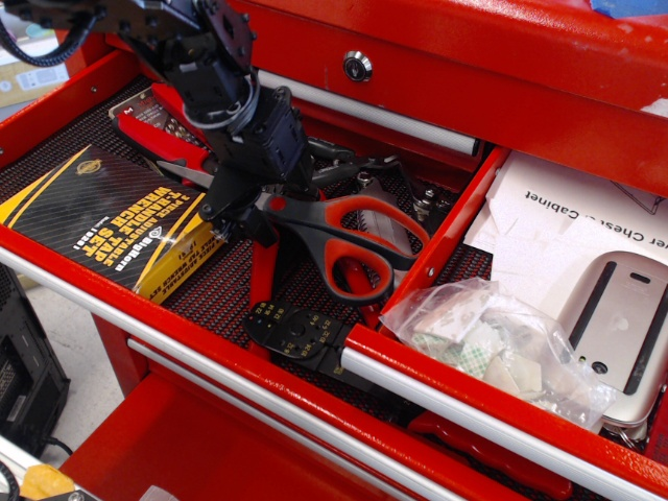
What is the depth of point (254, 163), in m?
0.355
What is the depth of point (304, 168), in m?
0.421
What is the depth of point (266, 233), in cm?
39.4
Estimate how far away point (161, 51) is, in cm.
31.9
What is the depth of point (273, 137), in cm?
33.0
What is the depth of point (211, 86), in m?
0.316
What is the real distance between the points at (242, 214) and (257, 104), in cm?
6.9
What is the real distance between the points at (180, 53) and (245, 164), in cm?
7.4
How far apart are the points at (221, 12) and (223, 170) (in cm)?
10.3
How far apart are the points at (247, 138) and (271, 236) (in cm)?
8.5
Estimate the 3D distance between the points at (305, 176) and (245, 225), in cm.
7.5
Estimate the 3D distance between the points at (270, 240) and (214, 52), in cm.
13.4
